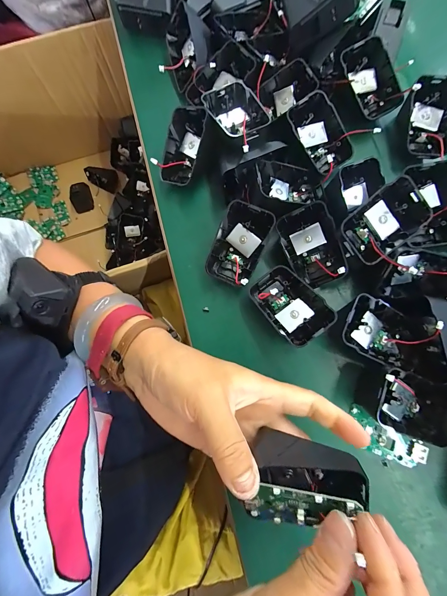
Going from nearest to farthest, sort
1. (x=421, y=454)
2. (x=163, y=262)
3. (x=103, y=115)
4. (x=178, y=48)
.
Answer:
(x=421, y=454) → (x=178, y=48) → (x=163, y=262) → (x=103, y=115)

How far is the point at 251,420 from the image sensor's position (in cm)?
18.3

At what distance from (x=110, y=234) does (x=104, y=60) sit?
30.7cm

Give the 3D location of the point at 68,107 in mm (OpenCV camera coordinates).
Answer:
(-312, -383, 544)

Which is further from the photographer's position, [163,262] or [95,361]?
[163,262]

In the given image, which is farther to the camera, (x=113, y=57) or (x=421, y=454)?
(x=113, y=57)

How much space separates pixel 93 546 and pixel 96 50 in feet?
2.239

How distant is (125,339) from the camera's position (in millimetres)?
200

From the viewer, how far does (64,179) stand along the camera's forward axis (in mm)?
647

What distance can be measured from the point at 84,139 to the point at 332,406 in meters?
0.732

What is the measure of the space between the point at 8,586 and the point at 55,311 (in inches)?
6.15

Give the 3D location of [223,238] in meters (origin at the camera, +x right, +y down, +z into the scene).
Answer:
(0.000, -0.055, 0.251)

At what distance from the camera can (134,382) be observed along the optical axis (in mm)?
192

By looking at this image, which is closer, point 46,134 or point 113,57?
point 113,57

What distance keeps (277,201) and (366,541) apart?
22.5 cm

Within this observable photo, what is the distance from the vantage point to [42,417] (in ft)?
0.565

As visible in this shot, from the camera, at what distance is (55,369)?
0.189 metres

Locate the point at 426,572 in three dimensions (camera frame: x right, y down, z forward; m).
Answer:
(0.156, 0.210, 0.206)

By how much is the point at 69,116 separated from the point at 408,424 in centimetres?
75.0

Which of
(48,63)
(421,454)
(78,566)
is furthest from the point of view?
(48,63)

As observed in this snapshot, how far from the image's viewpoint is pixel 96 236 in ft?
2.074

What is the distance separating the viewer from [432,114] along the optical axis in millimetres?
266

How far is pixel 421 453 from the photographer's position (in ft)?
0.711
